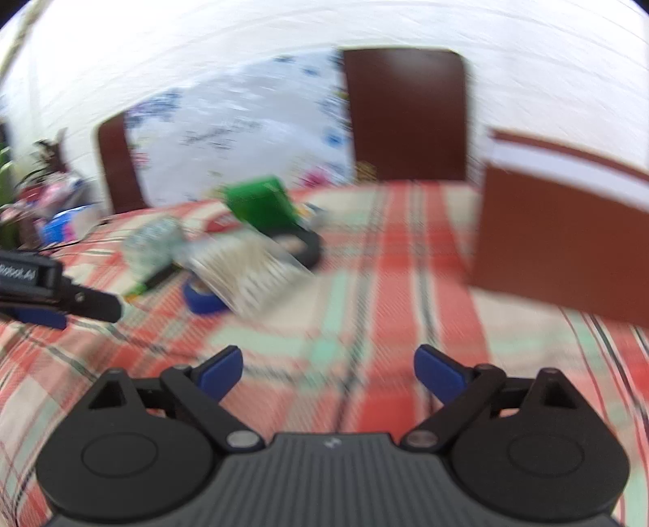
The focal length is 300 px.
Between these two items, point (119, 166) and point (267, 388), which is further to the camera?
point (119, 166)

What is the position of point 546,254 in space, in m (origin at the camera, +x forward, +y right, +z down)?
(0.169, 0.148, -0.018)

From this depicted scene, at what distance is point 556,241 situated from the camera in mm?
160

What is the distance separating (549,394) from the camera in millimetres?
71

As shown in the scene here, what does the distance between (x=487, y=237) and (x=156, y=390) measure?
0.208 meters

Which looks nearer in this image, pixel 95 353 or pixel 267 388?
pixel 267 388

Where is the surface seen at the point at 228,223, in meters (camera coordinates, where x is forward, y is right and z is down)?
(0.359, -0.129, -0.071)

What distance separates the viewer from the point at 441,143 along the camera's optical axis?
1.408ft

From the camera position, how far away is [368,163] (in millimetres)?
473

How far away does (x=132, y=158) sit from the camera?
0.538 m

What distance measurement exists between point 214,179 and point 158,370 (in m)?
0.457

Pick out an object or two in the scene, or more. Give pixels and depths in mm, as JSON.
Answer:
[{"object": "swab pack", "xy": [251, 272], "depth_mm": 233}]

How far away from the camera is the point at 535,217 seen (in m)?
0.160

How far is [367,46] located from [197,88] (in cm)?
31.7

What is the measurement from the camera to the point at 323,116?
17.46 inches

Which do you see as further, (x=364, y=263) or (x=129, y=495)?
(x=364, y=263)

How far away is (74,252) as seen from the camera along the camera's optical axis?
41.7 centimetres

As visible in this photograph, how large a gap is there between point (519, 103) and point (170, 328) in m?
0.586
